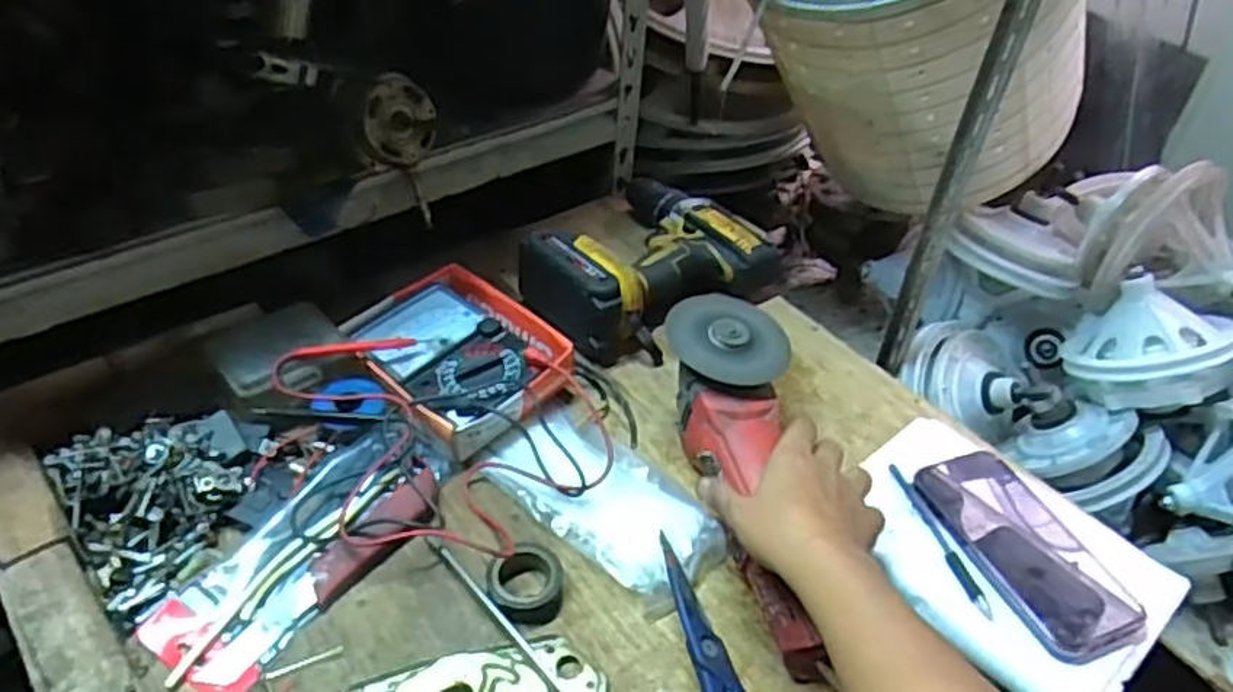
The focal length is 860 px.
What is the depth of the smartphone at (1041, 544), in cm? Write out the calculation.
Edges: (938, 464), (1116, 650)
Physical size across the view ~ 18.4 cm
Size in the image = sqrt((1116 - 938)**2 + (650 - 464)**2) = 257 px
Distance from the camera = focal length * physical size / size in the image = 860 * 18.4 / 257 = 61.6 cm
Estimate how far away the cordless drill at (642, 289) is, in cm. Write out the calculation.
Edges: (561, 334), (737, 215)
Physical size across the view ~ 20.1 cm
Size in the image = sqrt((737 - 561)**2 + (334 - 215)**2) = 212 px
Distance from the camera = focal length * physical size / size in the image = 860 * 20.1 / 212 = 81.5 cm
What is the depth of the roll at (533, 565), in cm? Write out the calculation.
Edges: (525, 542), (525, 625)
Physical size across the view ~ 5.5 cm
Size in the image = 625 - 542 = 83 px
Distance from the camera = focal length * physical size / size in the image = 860 * 5.5 / 83 = 57.0 cm
